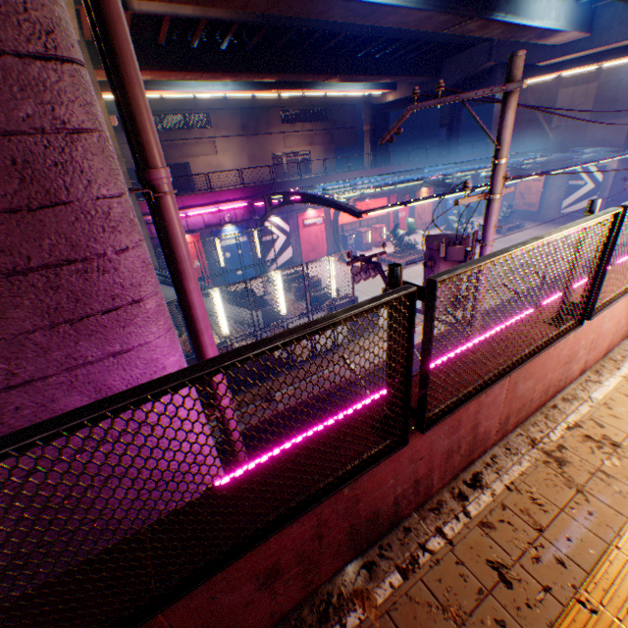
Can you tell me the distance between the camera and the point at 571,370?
384 cm

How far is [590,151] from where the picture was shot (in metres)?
27.6

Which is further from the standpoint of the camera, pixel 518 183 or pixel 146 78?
pixel 518 183

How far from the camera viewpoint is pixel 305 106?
44.0m

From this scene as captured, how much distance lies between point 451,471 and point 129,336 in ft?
10.3

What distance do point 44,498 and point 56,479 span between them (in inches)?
8.0

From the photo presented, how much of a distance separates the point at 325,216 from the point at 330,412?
19.2 metres

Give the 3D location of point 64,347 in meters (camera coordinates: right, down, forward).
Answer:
(-1.90, 0.26, 2.39)

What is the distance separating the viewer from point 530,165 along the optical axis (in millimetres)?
33281

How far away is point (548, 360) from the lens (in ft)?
10.8

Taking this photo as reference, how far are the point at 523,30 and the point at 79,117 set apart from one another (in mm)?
24755

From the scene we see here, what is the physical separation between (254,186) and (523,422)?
24022 millimetres

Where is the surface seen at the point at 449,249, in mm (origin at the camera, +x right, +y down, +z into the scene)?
(2615, -1237, 6043)

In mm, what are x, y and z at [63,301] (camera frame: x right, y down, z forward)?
(-1825, -89, 2285)

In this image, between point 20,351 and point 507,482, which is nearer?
point 20,351

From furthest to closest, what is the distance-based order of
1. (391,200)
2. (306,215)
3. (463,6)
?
(391,200) → (306,215) → (463,6)

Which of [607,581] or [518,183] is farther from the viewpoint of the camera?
[518,183]

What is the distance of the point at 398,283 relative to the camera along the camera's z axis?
1842mm

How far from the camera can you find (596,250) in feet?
9.51

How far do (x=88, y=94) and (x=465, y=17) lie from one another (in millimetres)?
19387

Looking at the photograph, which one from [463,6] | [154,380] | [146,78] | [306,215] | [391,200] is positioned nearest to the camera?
[154,380]

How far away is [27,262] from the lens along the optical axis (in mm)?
2109

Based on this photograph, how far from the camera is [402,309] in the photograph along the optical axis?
5.65ft
